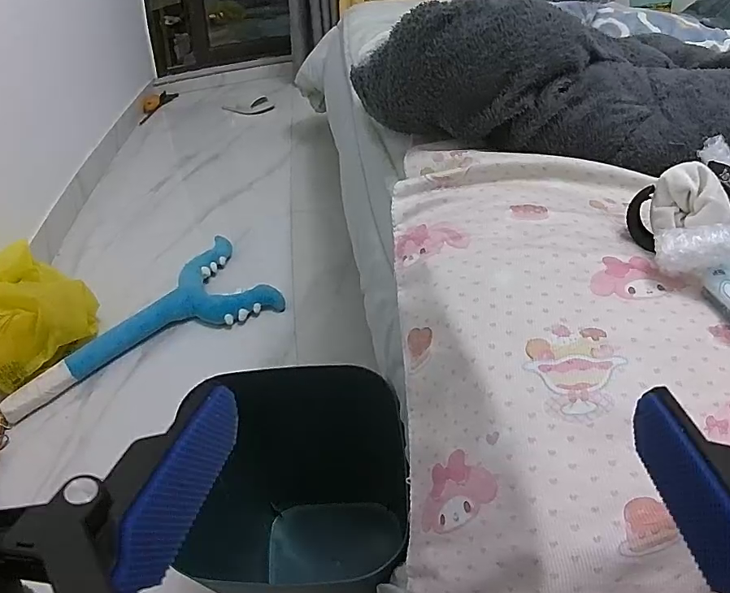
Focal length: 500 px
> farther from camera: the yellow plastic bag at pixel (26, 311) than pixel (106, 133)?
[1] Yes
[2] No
[2] No
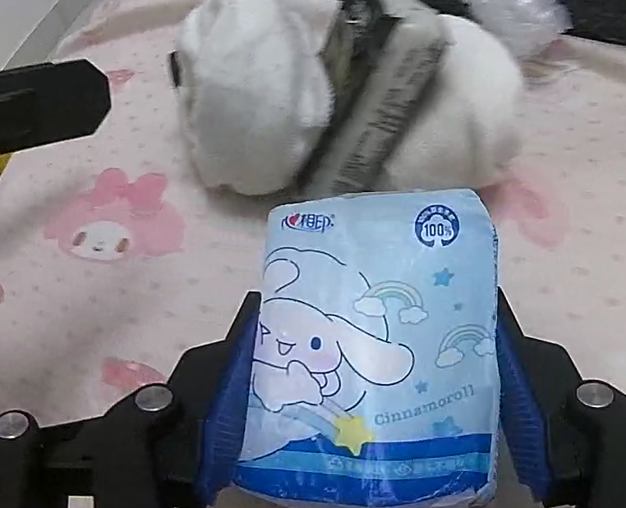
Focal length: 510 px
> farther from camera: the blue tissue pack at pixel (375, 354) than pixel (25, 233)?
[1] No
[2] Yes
[1] No
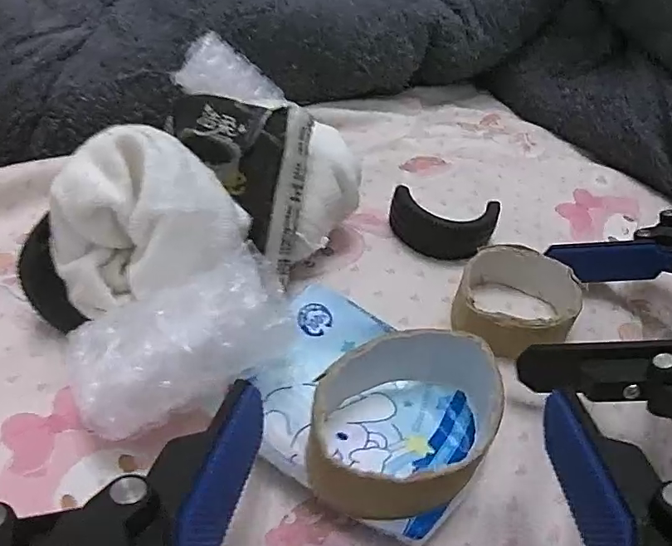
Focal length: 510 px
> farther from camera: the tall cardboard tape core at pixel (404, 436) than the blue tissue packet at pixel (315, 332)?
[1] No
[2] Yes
[1] No
